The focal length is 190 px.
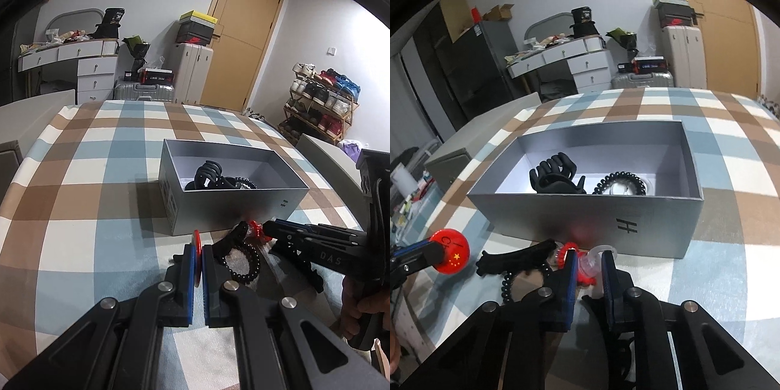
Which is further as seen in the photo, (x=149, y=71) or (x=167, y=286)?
(x=149, y=71)

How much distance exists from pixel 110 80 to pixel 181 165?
1.536m

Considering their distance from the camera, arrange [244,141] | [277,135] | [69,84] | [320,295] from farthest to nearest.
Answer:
[69,84], [277,135], [244,141], [320,295]

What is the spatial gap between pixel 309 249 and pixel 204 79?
1759mm

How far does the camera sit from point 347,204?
406mm

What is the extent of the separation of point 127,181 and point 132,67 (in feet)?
5.986

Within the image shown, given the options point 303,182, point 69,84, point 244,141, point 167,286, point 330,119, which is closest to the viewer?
point 167,286

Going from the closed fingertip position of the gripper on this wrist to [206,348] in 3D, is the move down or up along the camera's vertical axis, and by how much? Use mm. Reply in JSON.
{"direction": "down", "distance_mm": 85}

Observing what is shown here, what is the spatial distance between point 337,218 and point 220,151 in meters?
0.290

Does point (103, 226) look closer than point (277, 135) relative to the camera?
Yes

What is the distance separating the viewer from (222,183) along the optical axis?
211 mm

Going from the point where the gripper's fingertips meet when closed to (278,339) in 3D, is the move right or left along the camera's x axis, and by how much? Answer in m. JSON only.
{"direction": "right", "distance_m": 0.031}

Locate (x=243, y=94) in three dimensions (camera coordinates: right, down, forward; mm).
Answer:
(665, -1406, 2225)

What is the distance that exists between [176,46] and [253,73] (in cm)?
118.6

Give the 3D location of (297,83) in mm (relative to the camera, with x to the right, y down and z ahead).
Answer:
(939, -1050, 1293)

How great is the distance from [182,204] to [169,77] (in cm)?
141.6

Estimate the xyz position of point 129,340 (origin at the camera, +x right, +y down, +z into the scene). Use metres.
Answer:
(-0.022, 0.047, 0.043)

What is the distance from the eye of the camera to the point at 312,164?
0.523 meters

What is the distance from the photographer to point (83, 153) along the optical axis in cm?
26.6

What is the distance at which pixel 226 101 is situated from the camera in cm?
225.5

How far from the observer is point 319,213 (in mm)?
295

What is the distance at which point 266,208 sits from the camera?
0.208 metres

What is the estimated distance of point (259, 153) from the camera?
10.89 inches

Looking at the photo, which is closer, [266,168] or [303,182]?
[303,182]

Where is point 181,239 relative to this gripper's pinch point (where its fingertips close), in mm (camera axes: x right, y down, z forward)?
(-17, 6, 65)

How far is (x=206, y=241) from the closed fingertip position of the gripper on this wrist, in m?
0.071

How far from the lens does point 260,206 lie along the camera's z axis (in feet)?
0.655
